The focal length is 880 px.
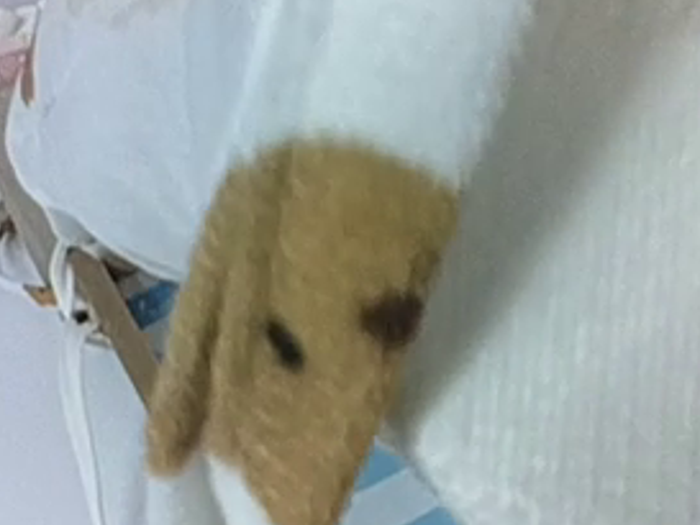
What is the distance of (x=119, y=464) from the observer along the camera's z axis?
15.10 inches

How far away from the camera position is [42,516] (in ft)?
1.21

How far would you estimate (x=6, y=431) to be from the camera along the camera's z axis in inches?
16.00

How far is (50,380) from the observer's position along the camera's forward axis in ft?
1.40

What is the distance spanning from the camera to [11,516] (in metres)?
0.37
